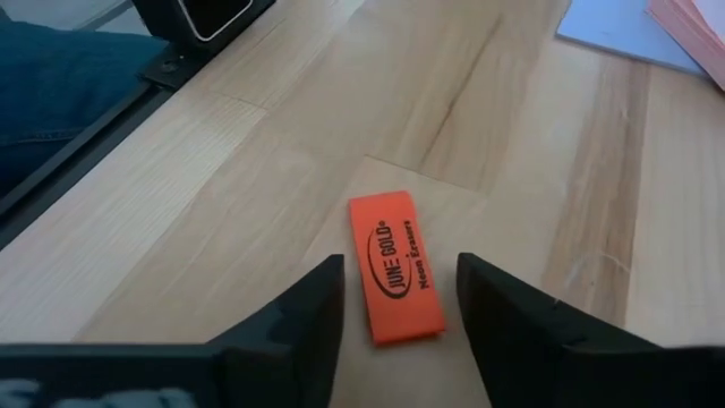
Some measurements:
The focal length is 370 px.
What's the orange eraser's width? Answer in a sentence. To fit around the orange eraser, the fingers should spread 2.0 centimeters.
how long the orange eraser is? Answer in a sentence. End to end, the orange eraser spans about 4.5 centimeters.
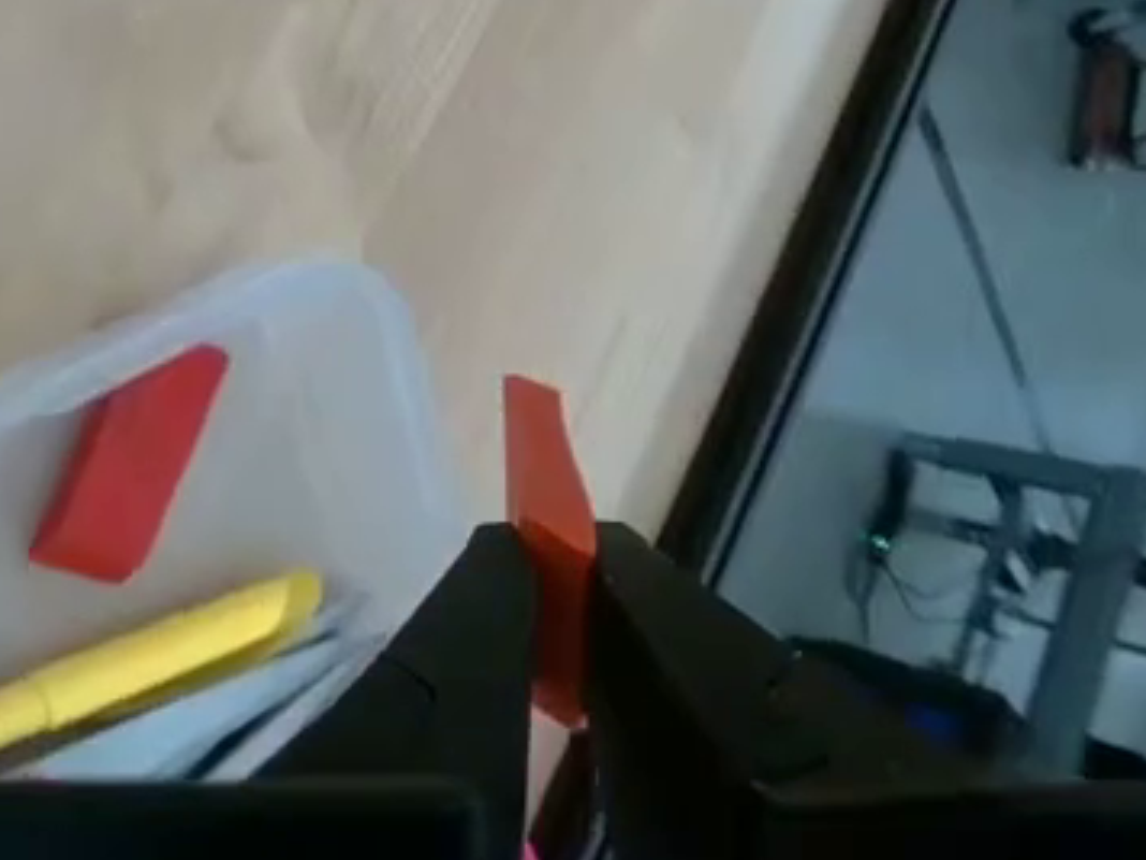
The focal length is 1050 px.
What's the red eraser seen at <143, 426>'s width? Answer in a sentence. To fit around the red eraser seen at <143, 426>, the fingers should spread 2.1 centimeters.
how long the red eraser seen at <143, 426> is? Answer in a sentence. End to end, the red eraser seen at <143, 426> spans about 4.3 centimeters.
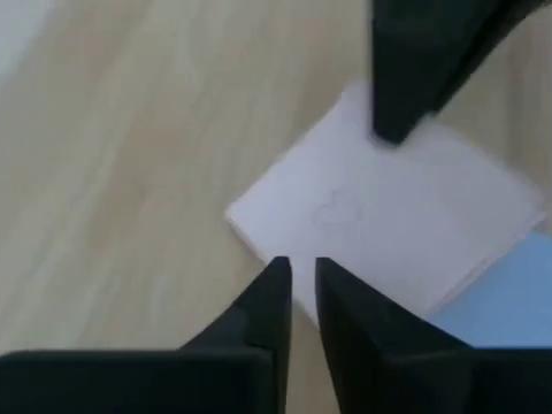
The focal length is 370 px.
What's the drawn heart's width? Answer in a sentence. To fit around the drawn heart, the fingers should spread 1.6 centimeters.
